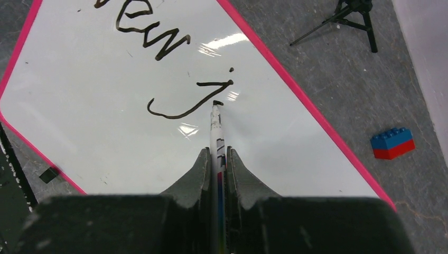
Hey, how wide's the blue-and-red toy brick at column 392, row 143 (cm)? No need to be exact.
5 cm.
